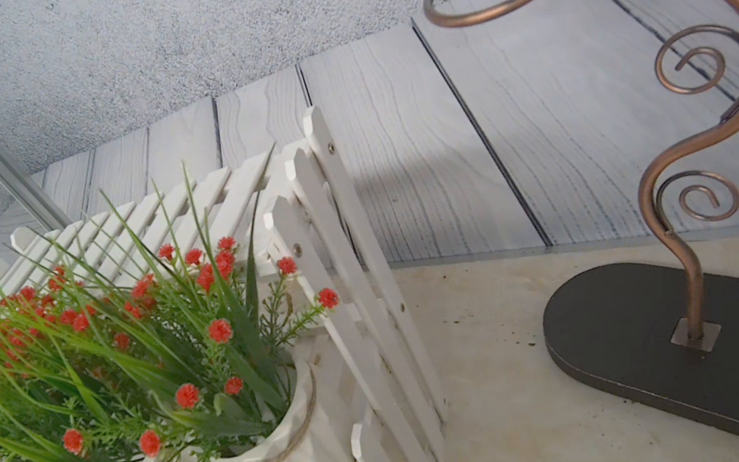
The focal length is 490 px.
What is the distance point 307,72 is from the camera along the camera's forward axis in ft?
1.70

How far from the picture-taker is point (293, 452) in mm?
235

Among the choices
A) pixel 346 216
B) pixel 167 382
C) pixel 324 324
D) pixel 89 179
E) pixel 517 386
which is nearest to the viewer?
pixel 167 382

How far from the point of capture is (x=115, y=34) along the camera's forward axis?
54.7 cm

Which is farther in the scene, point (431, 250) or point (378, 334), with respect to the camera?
point (431, 250)

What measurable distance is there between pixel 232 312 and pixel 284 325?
35 millimetres

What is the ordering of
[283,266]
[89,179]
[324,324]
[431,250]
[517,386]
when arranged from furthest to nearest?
1. [89,179]
2. [431,250]
3. [517,386]
4. [324,324]
5. [283,266]

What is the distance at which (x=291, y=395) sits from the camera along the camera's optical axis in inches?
9.58

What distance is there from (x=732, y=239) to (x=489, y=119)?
0.22m

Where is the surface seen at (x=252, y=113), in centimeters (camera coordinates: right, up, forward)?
(-13.8, 12.3, 56.7)

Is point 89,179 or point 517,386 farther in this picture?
point 89,179

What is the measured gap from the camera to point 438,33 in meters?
0.46

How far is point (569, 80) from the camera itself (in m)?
0.45

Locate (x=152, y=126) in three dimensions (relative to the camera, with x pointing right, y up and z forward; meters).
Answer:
(-0.286, 0.127, 0.623)

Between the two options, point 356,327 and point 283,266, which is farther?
point 356,327

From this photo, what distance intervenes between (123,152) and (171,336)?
54.4 centimetres

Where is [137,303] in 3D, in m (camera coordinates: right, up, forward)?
(-0.110, -0.032, 0.215)

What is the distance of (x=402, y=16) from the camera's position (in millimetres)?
467

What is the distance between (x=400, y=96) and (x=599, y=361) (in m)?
0.28

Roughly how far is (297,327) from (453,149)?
0.32 m

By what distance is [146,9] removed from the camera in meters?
0.52

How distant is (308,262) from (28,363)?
0.14m

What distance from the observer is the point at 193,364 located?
209 millimetres
